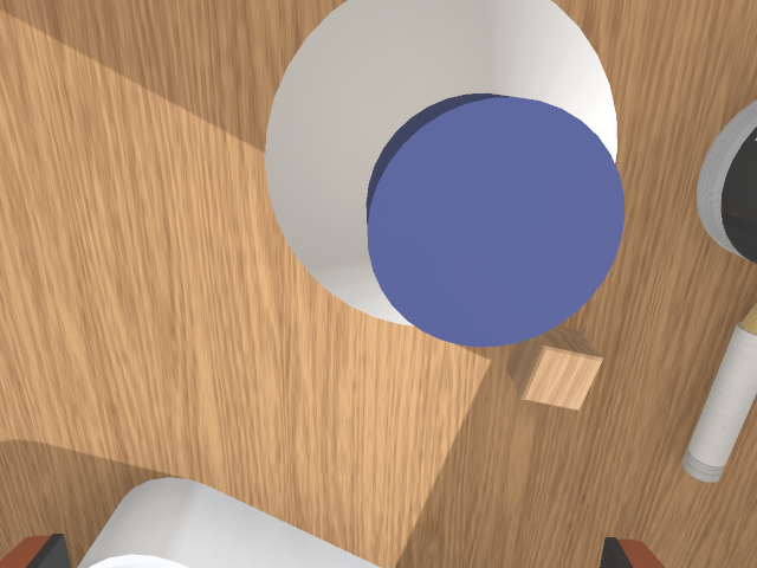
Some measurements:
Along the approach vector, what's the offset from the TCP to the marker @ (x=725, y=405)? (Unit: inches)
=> Approximately 4.6 inches
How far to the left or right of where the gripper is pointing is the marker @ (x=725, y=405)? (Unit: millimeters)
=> 163 millimeters to the right
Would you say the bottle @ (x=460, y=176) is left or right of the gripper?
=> Right
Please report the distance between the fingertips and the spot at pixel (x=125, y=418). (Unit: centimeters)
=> Approximately 16.8 centimeters
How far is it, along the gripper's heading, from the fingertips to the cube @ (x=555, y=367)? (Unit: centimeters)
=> Approximately 9.9 centimeters
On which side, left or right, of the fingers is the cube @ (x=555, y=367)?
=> Right
